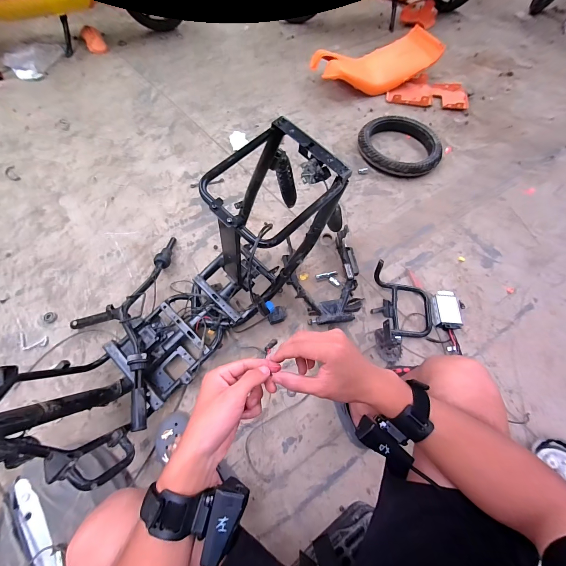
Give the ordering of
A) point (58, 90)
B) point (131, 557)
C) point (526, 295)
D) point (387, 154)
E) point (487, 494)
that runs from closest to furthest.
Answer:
point (131, 557) < point (487, 494) < point (526, 295) < point (387, 154) < point (58, 90)

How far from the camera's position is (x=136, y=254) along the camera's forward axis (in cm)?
99.8

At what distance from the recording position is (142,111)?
135.5cm

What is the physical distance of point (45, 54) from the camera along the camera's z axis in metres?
1.494

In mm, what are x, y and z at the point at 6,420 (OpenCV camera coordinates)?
(-459, 228, 463)

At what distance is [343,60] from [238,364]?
1.635 metres

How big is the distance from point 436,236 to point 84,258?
131.1cm

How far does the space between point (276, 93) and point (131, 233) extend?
1.073 meters

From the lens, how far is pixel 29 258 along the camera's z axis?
0.971 m

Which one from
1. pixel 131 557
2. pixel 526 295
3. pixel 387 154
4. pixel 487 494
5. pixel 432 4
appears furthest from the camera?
pixel 432 4

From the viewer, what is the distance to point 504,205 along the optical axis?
1200 millimetres

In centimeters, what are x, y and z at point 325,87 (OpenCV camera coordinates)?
(22.9, -105.7, 151.0)

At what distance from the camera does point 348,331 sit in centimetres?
90.8

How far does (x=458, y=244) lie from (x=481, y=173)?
44.8 cm

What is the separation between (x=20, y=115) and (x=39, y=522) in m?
1.635

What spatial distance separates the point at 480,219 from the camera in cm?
116.5

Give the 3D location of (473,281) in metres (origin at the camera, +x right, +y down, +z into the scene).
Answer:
(0.689, -0.006, 1.013)

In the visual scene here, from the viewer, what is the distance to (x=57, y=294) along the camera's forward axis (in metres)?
0.916

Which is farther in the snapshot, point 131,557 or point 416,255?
point 416,255

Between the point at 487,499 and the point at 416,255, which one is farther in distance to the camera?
the point at 416,255

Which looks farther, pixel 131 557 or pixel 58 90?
pixel 58 90

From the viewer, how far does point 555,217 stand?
1.187 metres

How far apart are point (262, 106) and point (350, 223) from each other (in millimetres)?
835
